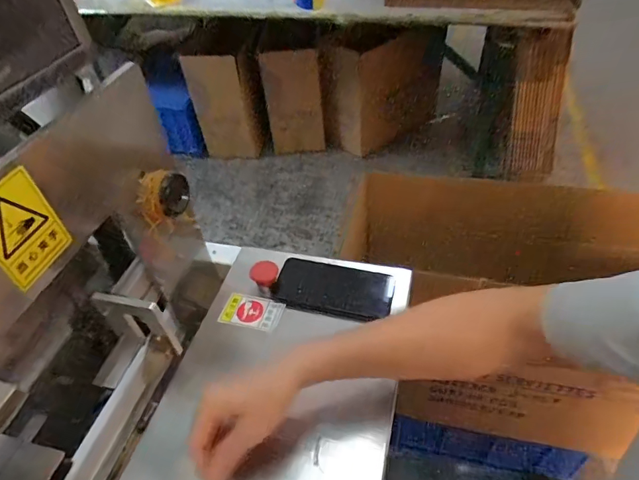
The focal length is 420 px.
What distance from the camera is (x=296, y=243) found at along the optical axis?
172.0 cm

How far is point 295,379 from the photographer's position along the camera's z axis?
15.48 inches

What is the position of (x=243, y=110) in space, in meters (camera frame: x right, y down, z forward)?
(-0.377, -0.642, 2.113)

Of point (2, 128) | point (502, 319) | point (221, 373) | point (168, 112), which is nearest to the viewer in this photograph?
point (502, 319)

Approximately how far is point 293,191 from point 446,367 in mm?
1537

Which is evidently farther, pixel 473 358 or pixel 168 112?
pixel 168 112

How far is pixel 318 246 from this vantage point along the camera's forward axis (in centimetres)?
173.7

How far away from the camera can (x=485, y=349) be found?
41.0 centimetres

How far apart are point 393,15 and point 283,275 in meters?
1.580

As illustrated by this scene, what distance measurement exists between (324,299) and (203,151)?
1848mm

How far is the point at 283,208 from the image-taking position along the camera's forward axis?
6.225 ft

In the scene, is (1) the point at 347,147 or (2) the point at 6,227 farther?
(1) the point at 347,147

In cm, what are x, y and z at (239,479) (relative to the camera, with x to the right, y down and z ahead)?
(-7.9, 23.8, 41.7)

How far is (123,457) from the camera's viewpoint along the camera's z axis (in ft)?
1.580

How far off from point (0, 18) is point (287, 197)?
1526 millimetres

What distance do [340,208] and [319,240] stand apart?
19.7cm

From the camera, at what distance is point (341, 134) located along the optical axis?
219.1 cm

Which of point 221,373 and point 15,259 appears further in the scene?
point 221,373

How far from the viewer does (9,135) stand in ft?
1.486

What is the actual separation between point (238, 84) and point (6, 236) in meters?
1.801

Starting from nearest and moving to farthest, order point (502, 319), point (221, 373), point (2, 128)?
point (502, 319) → point (2, 128) → point (221, 373)

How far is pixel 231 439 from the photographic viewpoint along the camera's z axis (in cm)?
38.2

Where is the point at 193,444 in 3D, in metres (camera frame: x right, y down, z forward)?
(-0.114, 0.185, 0.379)
